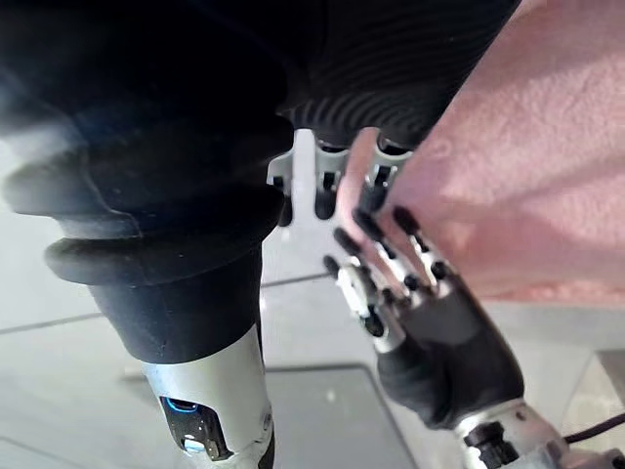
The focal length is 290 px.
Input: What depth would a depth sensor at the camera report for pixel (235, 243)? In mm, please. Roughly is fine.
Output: 62mm
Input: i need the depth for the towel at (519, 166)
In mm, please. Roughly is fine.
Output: 240mm
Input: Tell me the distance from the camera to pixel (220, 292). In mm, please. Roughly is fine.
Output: 70mm
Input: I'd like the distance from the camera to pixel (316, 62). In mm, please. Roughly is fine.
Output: 64mm
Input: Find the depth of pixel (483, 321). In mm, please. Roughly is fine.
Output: 238mm
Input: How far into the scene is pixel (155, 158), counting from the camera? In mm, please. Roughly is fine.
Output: 46mm
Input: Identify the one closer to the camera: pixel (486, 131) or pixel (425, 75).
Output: pixel (425, 75)
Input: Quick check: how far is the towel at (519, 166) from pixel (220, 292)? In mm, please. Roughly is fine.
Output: 268mm
